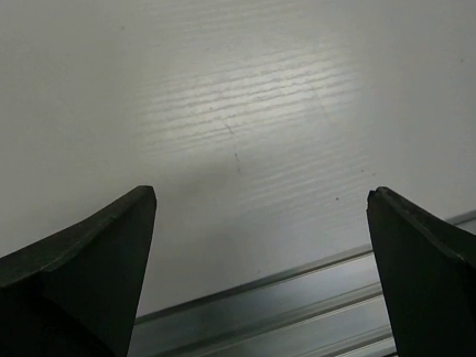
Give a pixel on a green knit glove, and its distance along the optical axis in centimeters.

Not in frame.

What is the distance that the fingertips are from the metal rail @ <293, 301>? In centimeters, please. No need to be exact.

15 centimetres.

